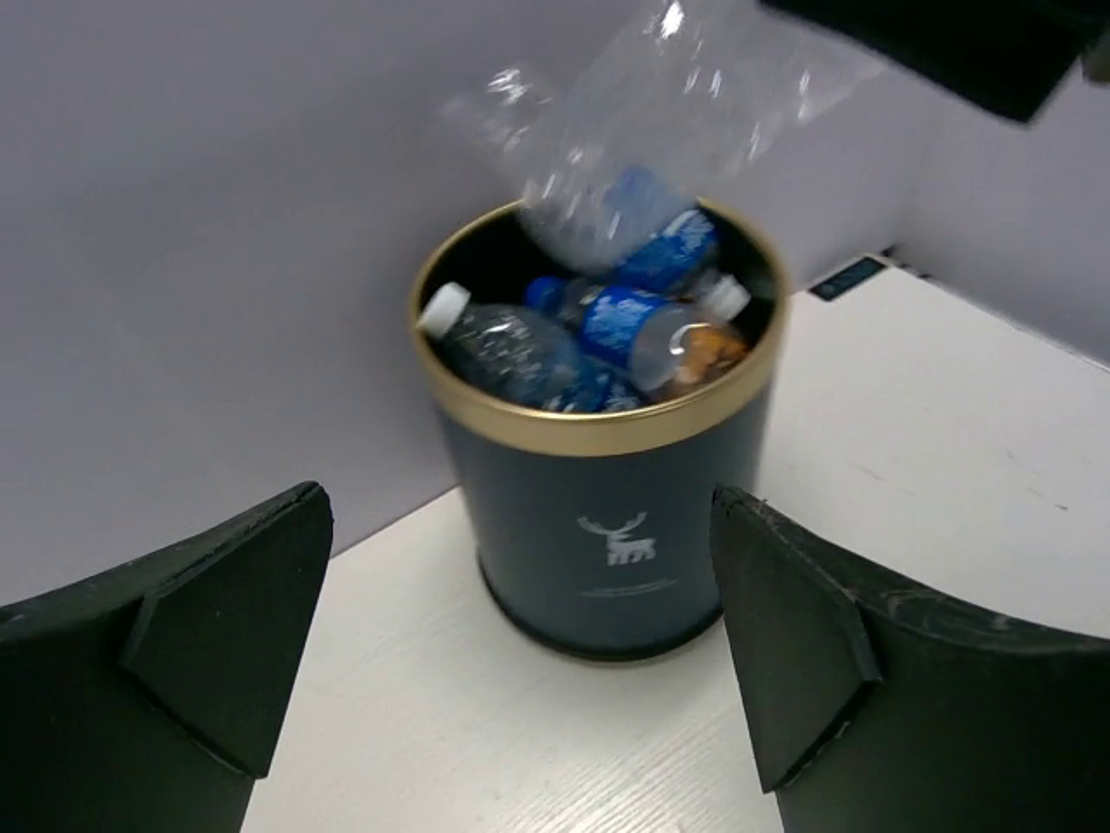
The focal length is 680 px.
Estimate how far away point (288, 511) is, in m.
0.126
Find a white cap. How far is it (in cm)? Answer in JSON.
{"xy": [448, 302], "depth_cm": 39.2}
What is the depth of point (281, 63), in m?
0.373
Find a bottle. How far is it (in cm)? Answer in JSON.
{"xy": [672, 347], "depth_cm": 40.1}
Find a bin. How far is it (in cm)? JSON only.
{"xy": [587, 504], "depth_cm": 37.9}
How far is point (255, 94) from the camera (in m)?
0.376
